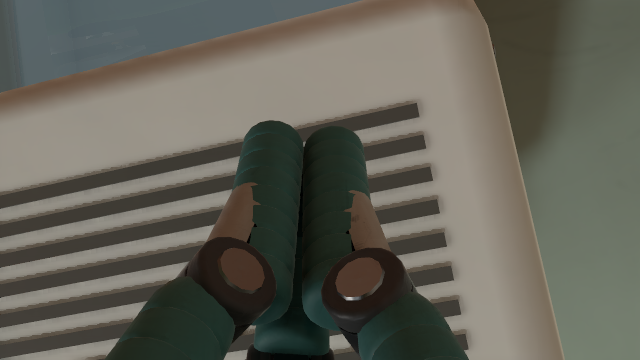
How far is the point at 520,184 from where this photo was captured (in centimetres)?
25.2

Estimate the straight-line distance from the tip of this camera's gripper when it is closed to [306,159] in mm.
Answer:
7

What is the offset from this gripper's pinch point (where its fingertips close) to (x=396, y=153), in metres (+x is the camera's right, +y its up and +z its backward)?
(0.037, 0.013, -0.120)

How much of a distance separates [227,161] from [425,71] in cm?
9.6

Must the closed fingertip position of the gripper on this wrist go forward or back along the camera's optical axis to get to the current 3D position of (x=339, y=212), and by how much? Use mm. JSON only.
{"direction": "back", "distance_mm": 23}

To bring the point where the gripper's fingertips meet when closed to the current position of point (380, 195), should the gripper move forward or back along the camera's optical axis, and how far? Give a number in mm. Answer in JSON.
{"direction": "forward", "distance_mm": 121}

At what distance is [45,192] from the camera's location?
10.96 inches

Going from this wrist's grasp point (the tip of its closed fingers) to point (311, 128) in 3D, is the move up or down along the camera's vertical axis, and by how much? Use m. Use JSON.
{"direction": "up", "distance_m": 0.024}

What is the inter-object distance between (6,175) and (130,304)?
9.0 cm

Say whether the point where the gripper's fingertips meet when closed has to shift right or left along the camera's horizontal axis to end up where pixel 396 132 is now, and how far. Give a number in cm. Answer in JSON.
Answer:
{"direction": "right", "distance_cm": 3.7}

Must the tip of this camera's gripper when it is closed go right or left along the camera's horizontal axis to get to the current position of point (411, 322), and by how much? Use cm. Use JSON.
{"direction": "right", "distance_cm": 1.7}

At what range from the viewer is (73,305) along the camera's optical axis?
10.63 inches

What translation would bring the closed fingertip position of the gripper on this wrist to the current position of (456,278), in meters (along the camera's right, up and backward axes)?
(0.060, -0.039, -0.112)

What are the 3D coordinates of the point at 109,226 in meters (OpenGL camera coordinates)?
(-0.098, -0.022, -0.272)

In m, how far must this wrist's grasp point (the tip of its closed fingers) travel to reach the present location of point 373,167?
0.126

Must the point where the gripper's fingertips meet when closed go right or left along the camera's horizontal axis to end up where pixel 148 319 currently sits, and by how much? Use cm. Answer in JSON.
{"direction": "left", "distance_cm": 1.9}

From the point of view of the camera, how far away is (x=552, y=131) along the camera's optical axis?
23.73 inches

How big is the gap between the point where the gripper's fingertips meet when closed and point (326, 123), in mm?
130

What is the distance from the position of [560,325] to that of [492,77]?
408mm

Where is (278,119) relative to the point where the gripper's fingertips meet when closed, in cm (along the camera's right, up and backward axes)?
(-1.4, 2.8, -13.3)
